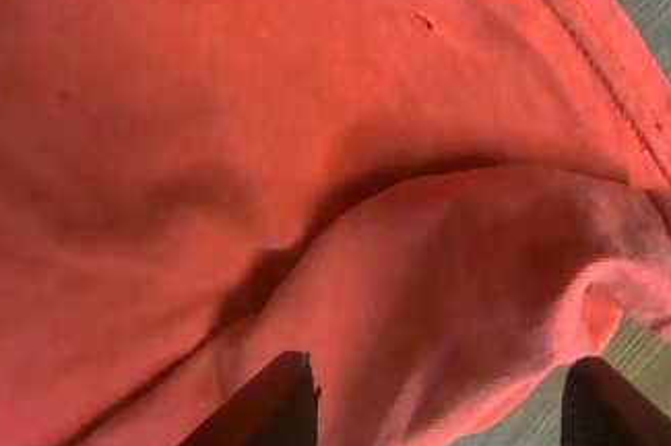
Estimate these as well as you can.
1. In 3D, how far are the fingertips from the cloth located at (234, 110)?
About 12.5 centimeters
